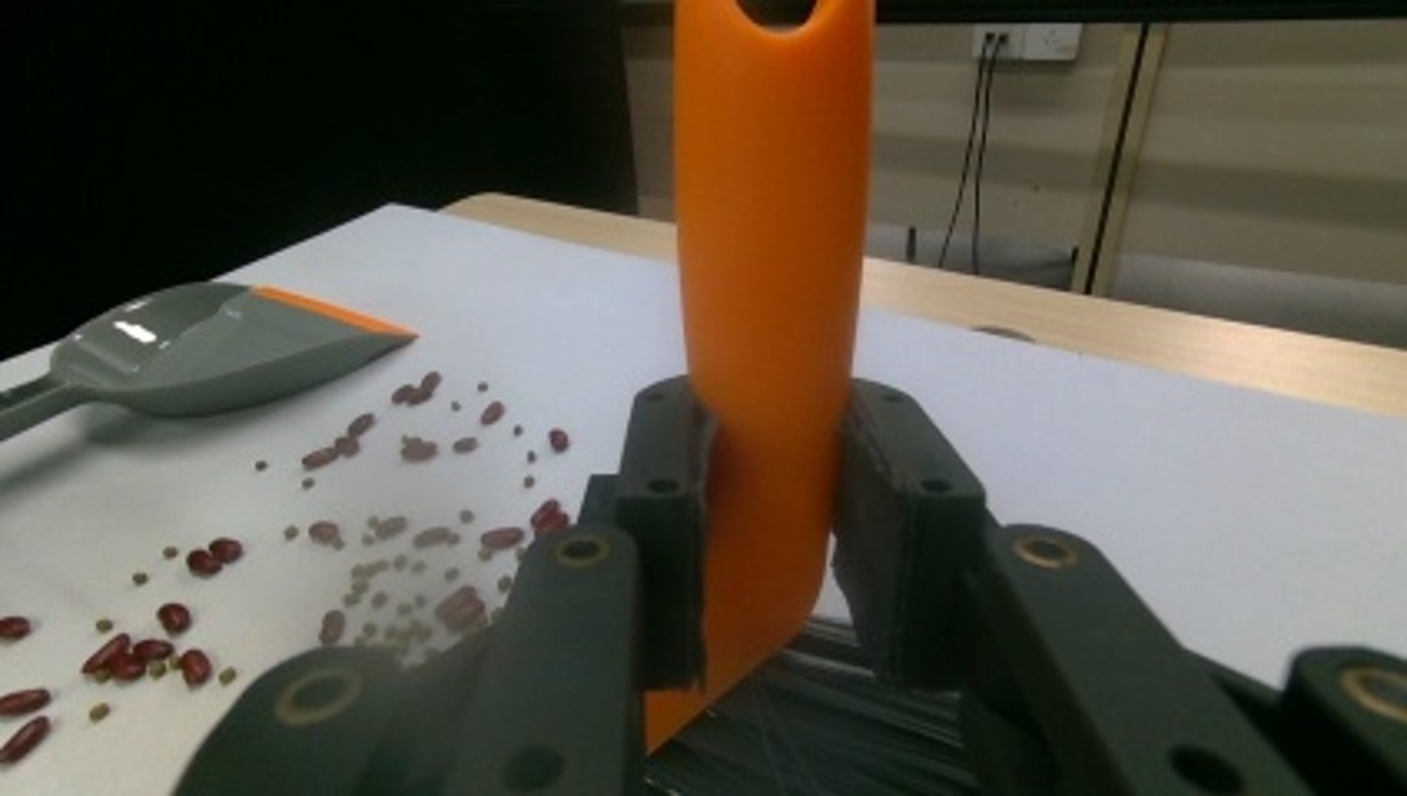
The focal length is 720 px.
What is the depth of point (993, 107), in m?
1.30
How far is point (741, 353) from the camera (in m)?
0.08
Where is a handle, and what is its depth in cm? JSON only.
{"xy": [768, 84], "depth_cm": 7.4}
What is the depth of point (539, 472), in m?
0.32
